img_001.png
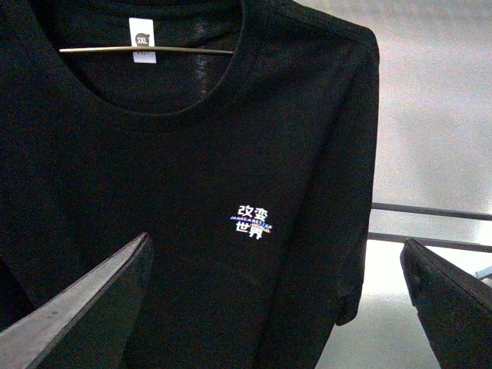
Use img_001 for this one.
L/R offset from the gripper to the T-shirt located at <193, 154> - Left by 54 millimetres
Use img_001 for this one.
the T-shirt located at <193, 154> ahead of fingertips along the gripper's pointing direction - 169 millimetres
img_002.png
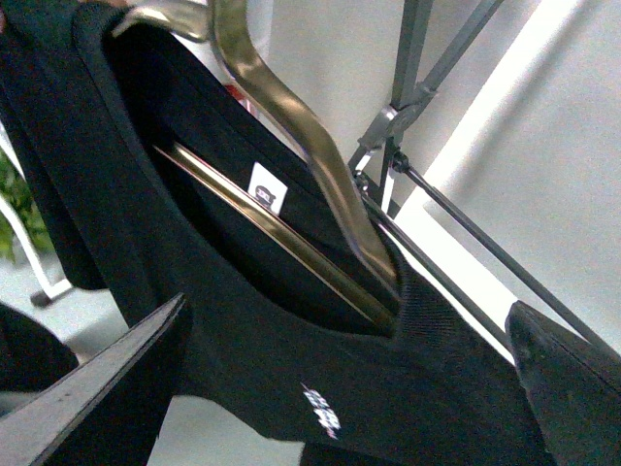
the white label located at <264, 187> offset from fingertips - Left by 28 millimetres, up by 6 millimetres and forward by 76 millimetres
